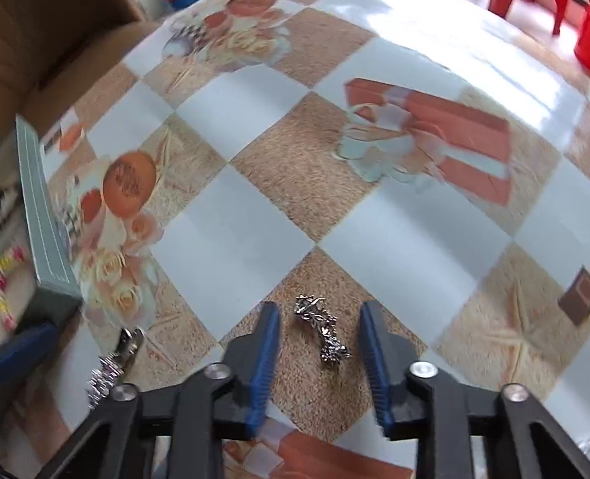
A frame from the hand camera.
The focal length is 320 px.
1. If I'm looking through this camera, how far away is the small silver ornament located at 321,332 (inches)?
5.0 in.
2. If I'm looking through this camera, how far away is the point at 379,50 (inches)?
6.5 in.
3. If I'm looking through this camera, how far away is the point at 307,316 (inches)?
5.2 in.
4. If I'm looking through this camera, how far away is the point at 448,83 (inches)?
5.8 in.
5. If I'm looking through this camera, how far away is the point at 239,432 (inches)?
2.7 in.
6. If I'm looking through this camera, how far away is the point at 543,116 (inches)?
5.0 in.
